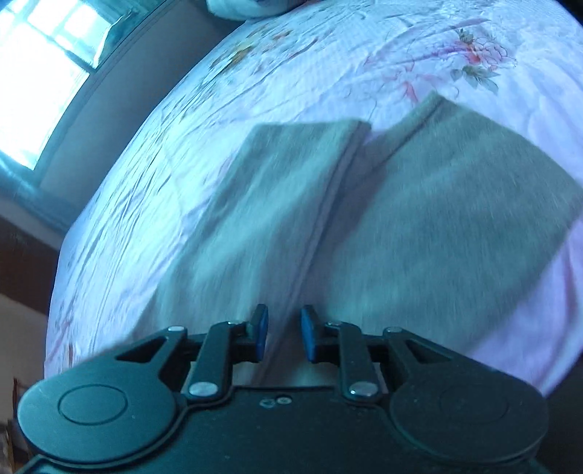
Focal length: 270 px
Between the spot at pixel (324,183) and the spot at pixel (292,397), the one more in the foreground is the spot at pixel (292,397).
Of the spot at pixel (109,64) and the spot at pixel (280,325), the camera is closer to the spot at pixel (280,325).
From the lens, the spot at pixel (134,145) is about 868 mm away.
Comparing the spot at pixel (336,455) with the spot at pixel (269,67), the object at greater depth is the spot at pixel (269,67).
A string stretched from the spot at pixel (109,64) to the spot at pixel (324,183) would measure 1812 mm.
